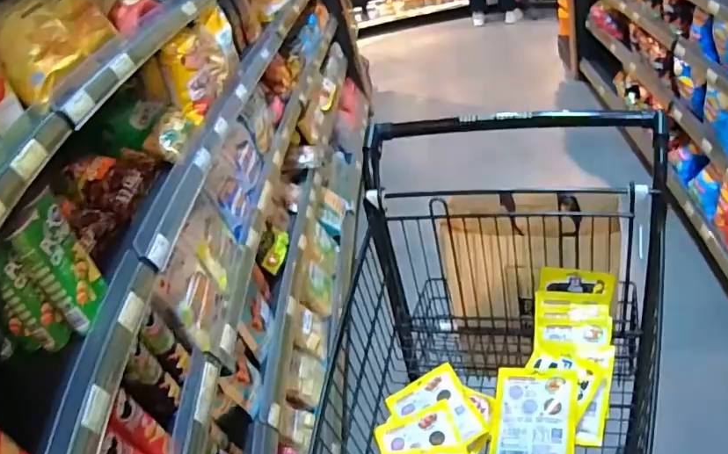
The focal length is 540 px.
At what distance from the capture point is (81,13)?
0.824 meters

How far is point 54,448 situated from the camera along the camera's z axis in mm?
591

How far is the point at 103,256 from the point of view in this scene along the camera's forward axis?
92.7 cm

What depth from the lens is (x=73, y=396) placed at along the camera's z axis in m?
0.663

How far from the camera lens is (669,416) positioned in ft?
4.762

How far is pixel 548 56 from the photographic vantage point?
3.776 m

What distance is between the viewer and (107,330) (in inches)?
30.43
